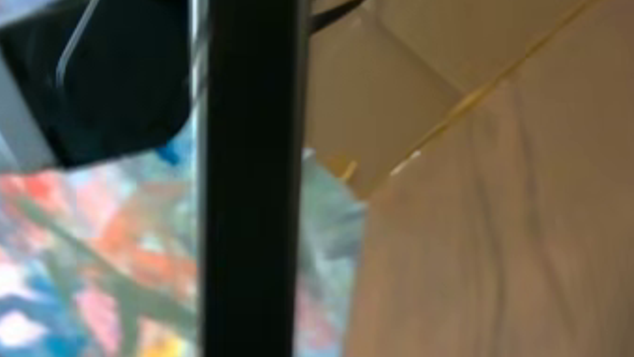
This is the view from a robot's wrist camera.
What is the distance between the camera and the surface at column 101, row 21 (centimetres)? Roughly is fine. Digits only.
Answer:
20
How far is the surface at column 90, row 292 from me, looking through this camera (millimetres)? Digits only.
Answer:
1162
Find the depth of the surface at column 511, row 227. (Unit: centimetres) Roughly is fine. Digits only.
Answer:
53
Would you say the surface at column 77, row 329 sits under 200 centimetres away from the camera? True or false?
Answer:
True
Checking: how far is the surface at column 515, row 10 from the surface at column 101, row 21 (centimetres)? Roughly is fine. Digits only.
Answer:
63
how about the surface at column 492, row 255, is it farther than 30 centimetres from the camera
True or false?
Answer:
True
